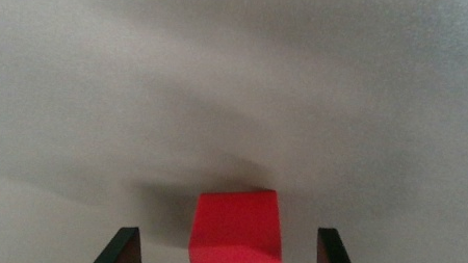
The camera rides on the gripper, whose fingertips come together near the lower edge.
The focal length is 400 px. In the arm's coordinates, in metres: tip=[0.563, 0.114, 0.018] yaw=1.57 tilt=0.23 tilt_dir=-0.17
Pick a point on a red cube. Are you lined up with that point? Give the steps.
Red cube: pixel (237, 251)
Where the gripper would land: (228, 261)
Error right in the image ≈ 0.005 m
Error up in the image ≈ 0.016 m
Image right, in the arm's axes = (cos(yaw), sin(yaw)) = (cos(1.57), sin(1.57)) = (0.001, 1.000)
Image up, in the arm's axes = (-sin(yaw), cos(yaw)) = (-1.000, 0.001)
Move = error right * image right + error up * image up = 0.005 * (0.001, 1.000) + 0.016 * (-1.000, 0.001) = (-0.016, 0.005) m
Target = tip + move = (0.563, 0.114) + (-0.016, 0.005) = (0.547, 0.119) m
Distance to move = sqrt((-0.016)^2 + 0.005^2) = 0.017 m
Lined up (within 0.02 m)? 0.017 < 0.02, so yes
